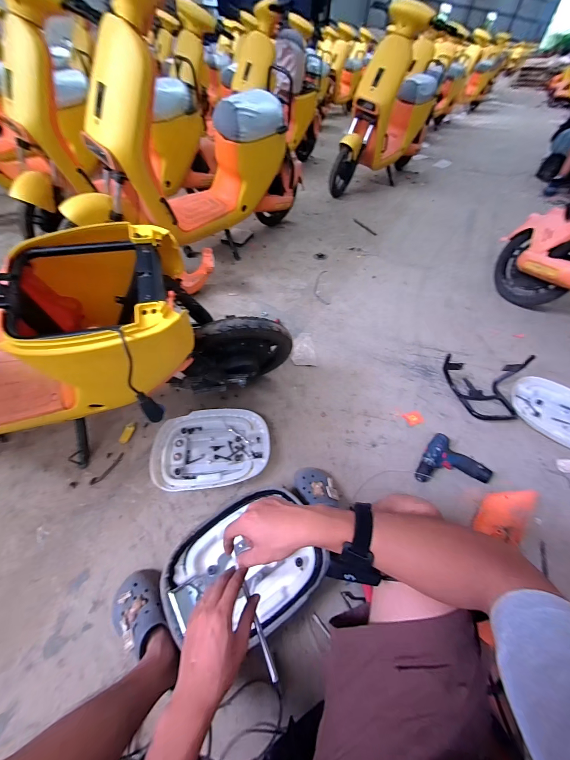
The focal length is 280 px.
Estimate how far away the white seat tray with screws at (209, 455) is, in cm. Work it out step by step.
Edge pixels: (150, 455), (270, 442)
True size: about 39.2 cm
Size in pixels = sqrt((270 - 150)^2 + (455 - 442)^2) = 121 px
Depth = focal length * true size / size in pixels = 280 * 39.2 / 121 = 90.7 cm
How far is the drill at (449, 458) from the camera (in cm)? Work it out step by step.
Edge pixels: (414, 472), (493, 472)
True size: about 24.9 cm
Size in pixels = 493 - 414 = 79 px
Depth = focal length * true size / size in pixels = 280 * 24.9 / 79 = 88.3 cm
